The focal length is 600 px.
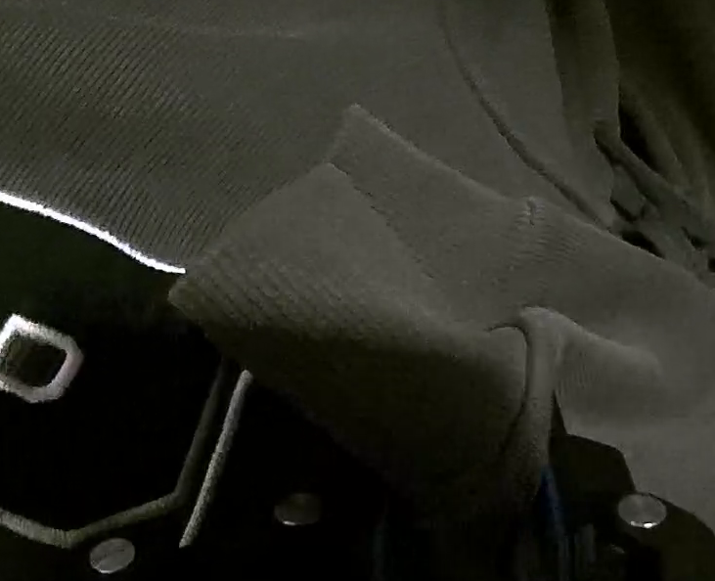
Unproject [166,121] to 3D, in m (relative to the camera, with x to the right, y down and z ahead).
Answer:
(-0.039, -0.033, 0.114)

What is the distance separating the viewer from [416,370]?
3.56 inches

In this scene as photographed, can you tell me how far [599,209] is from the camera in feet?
0.584

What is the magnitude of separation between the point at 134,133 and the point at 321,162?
40 millimetres

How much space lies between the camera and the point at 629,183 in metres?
0.190

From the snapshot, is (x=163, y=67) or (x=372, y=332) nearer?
(x=372, y=332)

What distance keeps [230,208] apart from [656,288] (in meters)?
0.116

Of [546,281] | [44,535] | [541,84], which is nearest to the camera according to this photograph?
[44,535]

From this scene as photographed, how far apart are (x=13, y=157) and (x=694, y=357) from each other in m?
0.181

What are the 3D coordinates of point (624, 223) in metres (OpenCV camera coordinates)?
(0.087, -0.022, 0.184)

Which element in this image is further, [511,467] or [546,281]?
[546,281]

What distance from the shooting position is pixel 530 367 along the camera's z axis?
102 millimetres

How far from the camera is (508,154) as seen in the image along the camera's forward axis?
16.7cm

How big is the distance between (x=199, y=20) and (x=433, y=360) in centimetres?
9.5

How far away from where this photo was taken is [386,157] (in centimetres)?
13.5

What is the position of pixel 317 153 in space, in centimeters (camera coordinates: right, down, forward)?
(-0.9, -3.0, 13.0)

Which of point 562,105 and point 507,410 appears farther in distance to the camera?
point 562,105

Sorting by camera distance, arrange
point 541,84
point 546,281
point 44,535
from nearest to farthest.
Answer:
point 44,535 → point 546,281 → point 541,84

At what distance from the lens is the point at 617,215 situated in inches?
7.23

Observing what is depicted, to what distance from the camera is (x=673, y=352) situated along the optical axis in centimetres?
15.5

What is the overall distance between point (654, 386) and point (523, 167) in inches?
2.89

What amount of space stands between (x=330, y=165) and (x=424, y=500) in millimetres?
65

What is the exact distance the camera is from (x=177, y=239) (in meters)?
0.110
